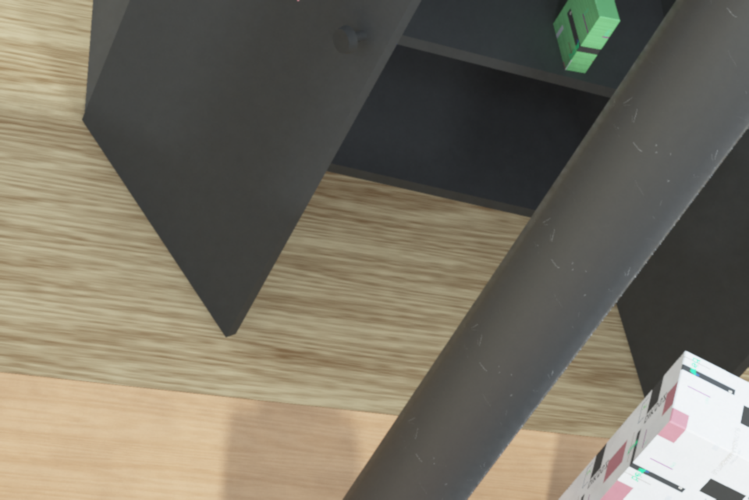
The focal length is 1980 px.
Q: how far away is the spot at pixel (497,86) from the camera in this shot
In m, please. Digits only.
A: 2.62
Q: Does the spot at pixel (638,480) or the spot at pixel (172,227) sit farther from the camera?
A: spot at pixel (172,227)
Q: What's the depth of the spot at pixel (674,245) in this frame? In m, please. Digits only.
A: 2.36
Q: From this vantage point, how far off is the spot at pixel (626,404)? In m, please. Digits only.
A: 2.39
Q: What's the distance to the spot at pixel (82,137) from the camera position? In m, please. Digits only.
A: 2.32
